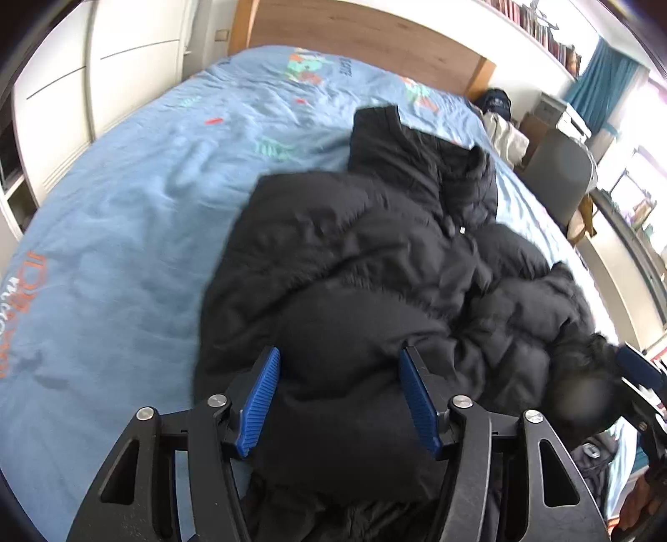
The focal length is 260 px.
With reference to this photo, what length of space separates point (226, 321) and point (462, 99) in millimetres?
1858

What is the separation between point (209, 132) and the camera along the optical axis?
411mm

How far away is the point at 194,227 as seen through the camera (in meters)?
0.268

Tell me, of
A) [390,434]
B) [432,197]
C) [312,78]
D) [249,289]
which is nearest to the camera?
[390,434]

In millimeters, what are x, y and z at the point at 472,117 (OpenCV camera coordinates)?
(760, -937, 1071)

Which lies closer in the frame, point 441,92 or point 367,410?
point 367,410

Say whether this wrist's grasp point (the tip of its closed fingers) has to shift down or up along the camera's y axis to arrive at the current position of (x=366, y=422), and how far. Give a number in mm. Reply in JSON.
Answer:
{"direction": "down", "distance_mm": 31}

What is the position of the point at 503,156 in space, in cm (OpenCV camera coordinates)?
(103.9, -80.2, 121.4)

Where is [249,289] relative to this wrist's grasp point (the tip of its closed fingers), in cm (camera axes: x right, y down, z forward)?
(-5.5, -3.1, 2.1)

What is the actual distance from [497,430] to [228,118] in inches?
26.22

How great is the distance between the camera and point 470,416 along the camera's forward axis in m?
0.063

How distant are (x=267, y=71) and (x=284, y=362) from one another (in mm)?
1223

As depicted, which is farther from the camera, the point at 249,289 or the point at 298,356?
the point at 249,289

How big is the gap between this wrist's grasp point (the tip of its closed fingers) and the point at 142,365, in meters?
0.188

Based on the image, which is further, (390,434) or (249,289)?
(249,289)

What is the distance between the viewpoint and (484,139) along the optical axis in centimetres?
105.1

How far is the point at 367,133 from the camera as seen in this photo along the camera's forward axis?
372mm

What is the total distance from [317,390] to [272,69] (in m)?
1.267

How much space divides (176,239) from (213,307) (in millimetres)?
160

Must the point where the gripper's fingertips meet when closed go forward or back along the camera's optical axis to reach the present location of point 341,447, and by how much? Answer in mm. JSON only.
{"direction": "back", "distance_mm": 26}

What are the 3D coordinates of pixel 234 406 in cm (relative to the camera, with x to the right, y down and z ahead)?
(-3.3, 3.9, 7.0)

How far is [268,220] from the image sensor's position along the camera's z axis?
18.1 cm

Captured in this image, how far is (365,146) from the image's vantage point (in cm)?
36.6

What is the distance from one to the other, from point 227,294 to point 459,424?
0.147 m

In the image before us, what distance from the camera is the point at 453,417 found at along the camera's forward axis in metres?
0.067

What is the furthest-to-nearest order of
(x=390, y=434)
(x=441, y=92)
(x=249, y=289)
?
(x=441, y=92)
(x=249, y=289)
(x=390, y=434)

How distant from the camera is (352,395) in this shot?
117 mm
